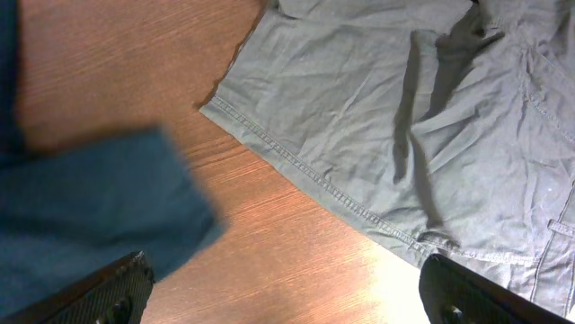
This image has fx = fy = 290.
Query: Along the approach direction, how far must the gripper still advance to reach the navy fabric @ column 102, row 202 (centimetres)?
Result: 24.8 cm
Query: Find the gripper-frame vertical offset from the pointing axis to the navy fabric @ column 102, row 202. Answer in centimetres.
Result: Down 13.4 cm
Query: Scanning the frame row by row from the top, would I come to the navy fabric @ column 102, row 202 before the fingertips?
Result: Yes
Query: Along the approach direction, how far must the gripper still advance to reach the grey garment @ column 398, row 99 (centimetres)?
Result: 28.9 cm
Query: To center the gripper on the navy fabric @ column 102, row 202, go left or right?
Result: Left
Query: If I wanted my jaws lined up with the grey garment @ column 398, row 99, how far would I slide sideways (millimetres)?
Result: Right 139 mm
